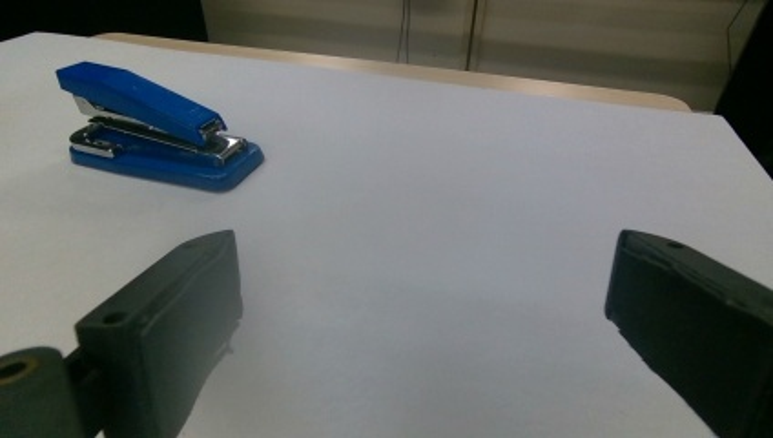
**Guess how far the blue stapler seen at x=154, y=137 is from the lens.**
Looks like 10.1 in.

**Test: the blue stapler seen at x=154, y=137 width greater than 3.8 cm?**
Yep.

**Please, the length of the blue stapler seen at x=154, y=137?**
Estimated 5.0 in.

